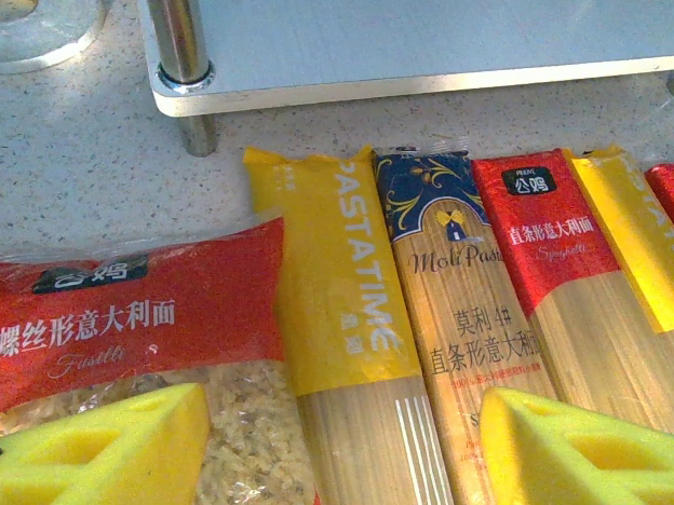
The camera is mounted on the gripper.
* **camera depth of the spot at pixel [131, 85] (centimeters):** 30.3
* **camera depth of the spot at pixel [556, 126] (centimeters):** 36.3
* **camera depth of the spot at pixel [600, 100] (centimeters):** 38.8
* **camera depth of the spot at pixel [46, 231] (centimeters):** 24.9
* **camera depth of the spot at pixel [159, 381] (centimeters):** 18.4
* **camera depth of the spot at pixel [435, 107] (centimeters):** 34.7
